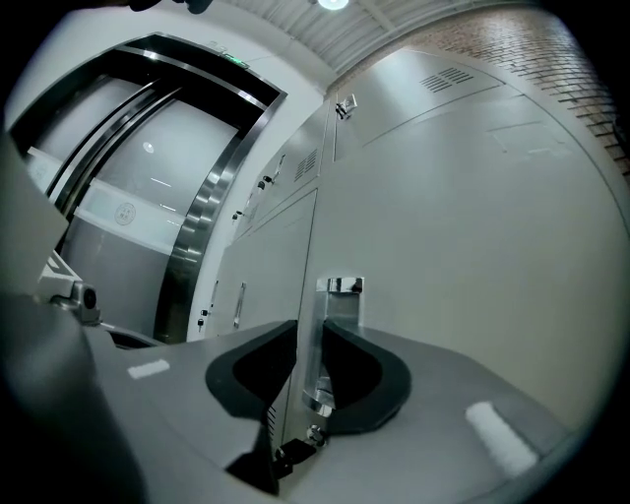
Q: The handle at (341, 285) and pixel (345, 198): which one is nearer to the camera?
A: handle at (341, 285)
